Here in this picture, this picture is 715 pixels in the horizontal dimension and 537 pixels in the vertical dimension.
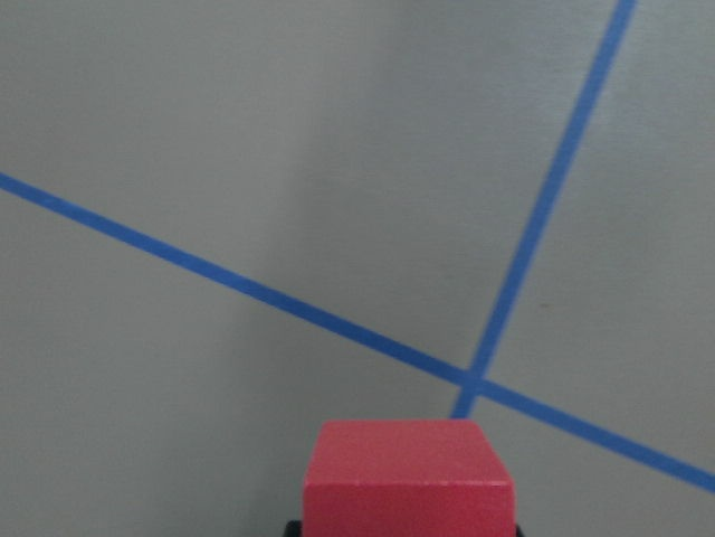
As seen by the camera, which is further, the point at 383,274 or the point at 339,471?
the point at 383,274

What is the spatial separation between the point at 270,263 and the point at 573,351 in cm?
18.2

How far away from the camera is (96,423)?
326 millimetres

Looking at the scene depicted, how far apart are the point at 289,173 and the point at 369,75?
74 mm

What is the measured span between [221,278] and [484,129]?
0.179 m

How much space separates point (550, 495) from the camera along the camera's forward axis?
0.290 m

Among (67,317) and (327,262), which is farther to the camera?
(67,317)

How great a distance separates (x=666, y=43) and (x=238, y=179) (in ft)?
0.833

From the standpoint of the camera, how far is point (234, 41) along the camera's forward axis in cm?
31.4

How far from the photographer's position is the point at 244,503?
1.029 ft

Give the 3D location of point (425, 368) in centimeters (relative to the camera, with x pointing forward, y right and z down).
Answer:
(29.9, 3.9, 5.9)

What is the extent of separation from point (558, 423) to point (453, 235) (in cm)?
12.1

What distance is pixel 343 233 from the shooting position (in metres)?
0.305

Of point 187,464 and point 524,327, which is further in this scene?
point 187,464

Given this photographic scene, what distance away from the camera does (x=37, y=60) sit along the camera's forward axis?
33.1 cm

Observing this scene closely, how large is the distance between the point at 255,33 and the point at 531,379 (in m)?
0.261

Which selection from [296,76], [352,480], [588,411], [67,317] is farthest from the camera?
[67,317]

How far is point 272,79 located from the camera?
311mm

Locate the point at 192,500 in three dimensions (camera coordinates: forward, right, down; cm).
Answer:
(31.8, -10.2, 14.5)

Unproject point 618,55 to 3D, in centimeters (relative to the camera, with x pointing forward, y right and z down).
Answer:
(28.5, 14.4, -11.7)

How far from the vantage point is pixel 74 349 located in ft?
1.078

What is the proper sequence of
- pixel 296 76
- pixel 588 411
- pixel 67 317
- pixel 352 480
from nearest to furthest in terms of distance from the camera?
pixel 352 480, pixel 588 411, pixel 296 76, pixel 67 317

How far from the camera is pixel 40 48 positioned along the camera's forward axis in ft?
1.084
